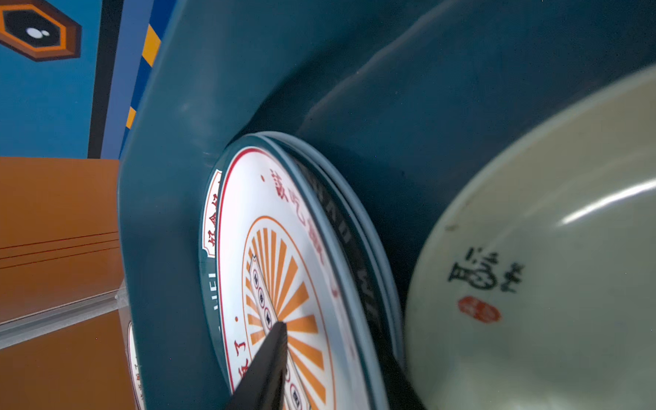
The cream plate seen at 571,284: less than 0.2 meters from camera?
Yes.

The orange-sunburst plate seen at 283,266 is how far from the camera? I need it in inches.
5 inches.

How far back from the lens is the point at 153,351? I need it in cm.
18 centimeters.

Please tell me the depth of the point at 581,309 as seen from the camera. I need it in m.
0.07 meters.

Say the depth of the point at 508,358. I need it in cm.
8 centimeters.

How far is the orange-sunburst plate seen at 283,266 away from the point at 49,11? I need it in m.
0.21 meters.

